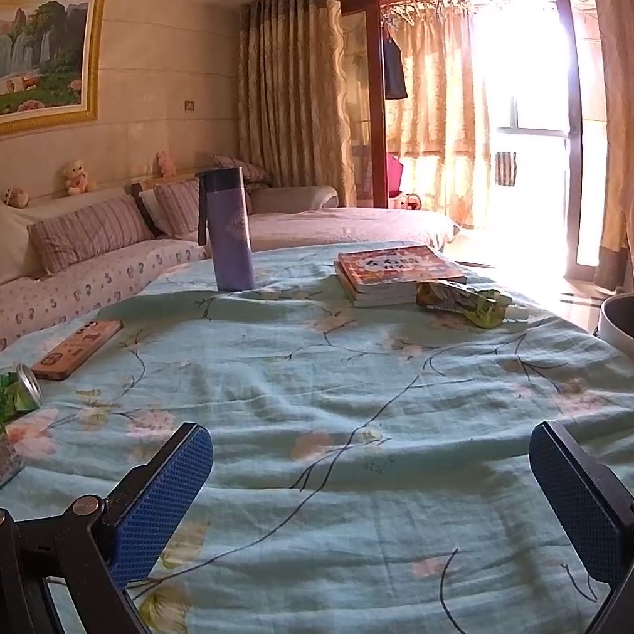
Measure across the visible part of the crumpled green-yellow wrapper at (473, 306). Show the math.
Physical size ≈ 11.1 cm
Edge pixels: (416, 296), (505, 312)
Size in pixels = √((505 - 416)² + (312 - 296)²) = 90 px
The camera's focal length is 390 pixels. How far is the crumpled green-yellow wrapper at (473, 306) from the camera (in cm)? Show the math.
Depth = focal length · physical size / size in pixels = 390 · 11.1 / 90 = 48.1 cm
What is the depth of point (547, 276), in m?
2.28
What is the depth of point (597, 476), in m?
0.07
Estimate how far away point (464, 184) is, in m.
3.59
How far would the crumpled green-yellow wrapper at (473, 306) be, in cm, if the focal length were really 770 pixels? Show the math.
Depth = focal length · physical size / size in pixels = 770 · 11.1 / 90 = 95.0 cm
